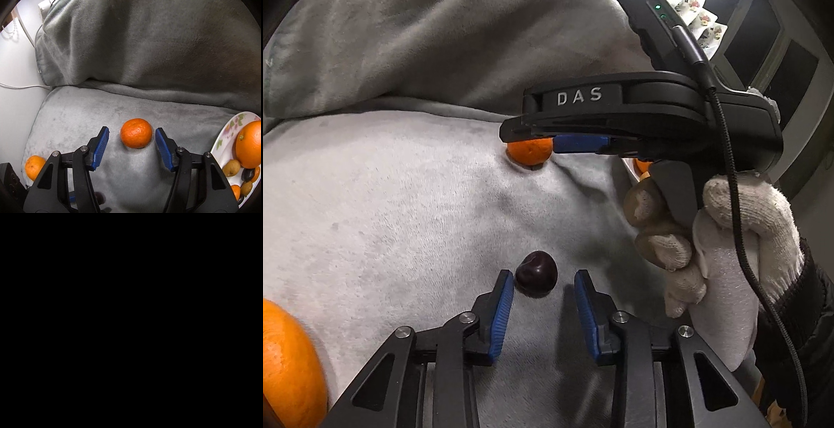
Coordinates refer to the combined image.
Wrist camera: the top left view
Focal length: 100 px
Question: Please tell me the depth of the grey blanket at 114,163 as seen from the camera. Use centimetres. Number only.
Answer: 12.4

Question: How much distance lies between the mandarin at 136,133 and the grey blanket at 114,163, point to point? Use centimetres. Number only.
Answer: 6.2

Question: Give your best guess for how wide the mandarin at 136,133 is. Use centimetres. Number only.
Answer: 4.0

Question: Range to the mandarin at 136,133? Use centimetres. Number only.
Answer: 11.1

